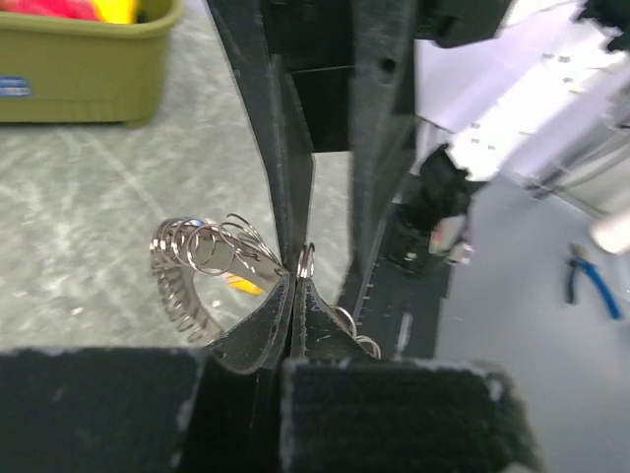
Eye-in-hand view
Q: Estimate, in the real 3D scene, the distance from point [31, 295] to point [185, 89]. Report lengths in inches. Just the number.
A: 15.2
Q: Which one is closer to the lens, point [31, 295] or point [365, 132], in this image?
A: point [365, 132]
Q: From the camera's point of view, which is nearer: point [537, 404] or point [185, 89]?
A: point [537, 404]
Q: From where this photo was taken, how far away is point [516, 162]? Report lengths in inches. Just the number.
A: 32.1
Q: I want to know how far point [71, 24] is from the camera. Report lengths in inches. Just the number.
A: 14.7
